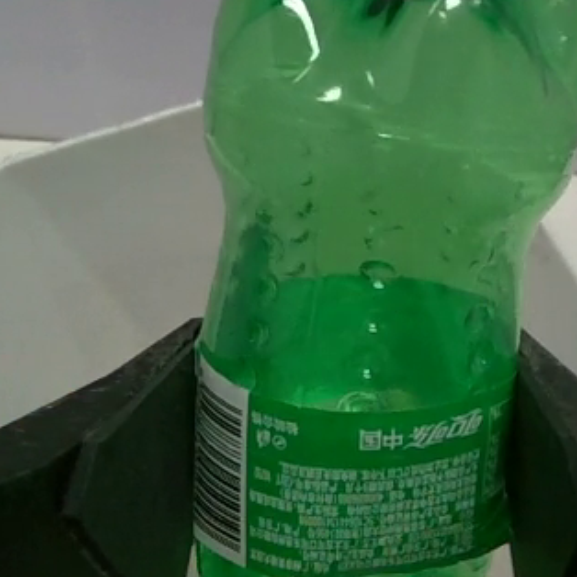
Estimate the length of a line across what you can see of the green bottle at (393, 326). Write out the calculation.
Actual size ≈ 5.3 cm
Edge pixels: (206, 307), (519, 339)
Size in the image = √((519 - 206)² + (339 - 307)²) = 315 px
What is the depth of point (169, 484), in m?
0.109
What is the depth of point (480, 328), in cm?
11.5
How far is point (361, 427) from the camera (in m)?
0.106
